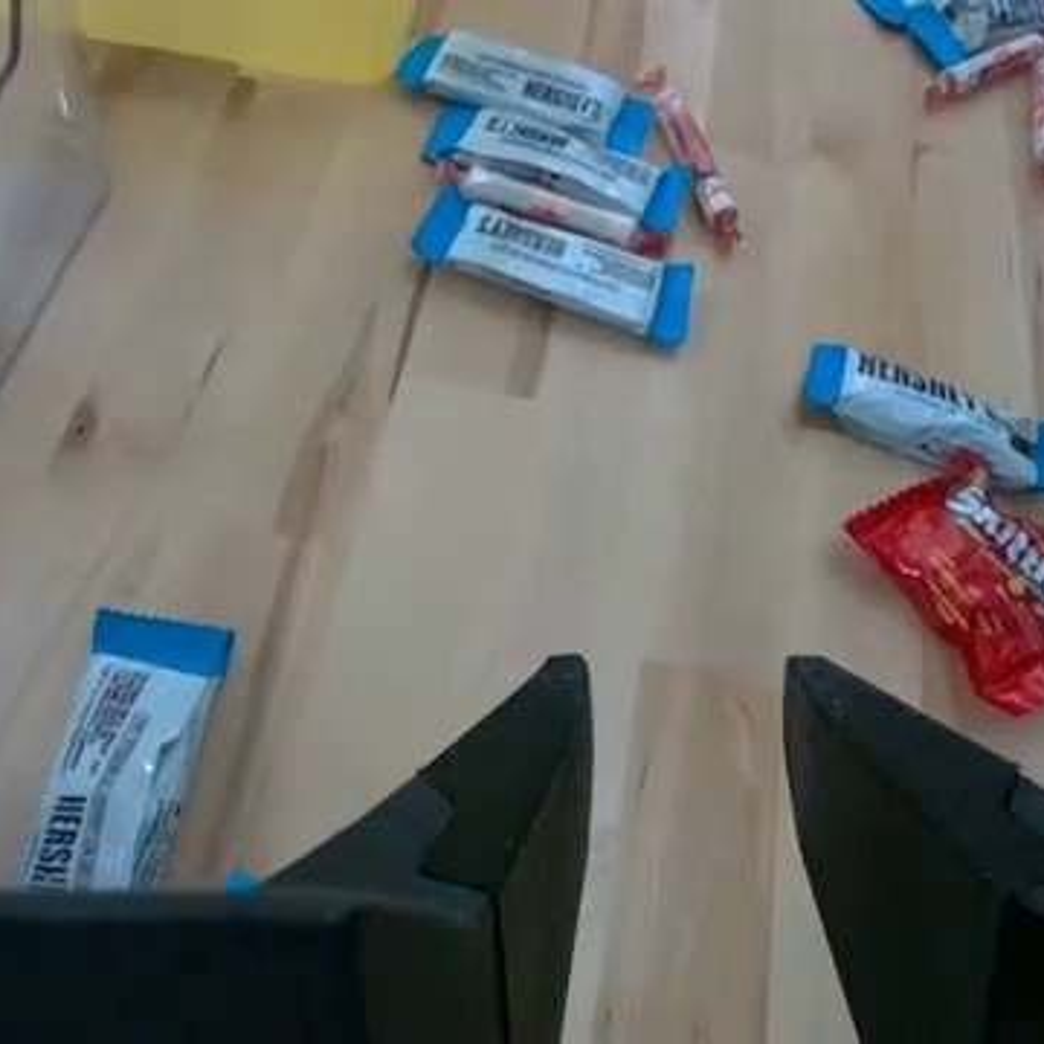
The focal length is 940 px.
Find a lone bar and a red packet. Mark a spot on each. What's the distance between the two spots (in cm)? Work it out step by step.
Lone bar: pixel (123, 755), depth ≈ 21.8 cm
Red packet: pixel (999, 593), depth ≈ 28.4 cm
Offset across the image ≈ 23.4 cm
Depth offset = 28.4 − 21.8 = 6.6 cm
Total distance = √(offset across the image² + depth offset²) = √(23.4² + 6.6²) = 24.3 cm
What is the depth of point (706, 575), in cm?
28.6
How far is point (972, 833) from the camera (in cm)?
6.5
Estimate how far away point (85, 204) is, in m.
0.304
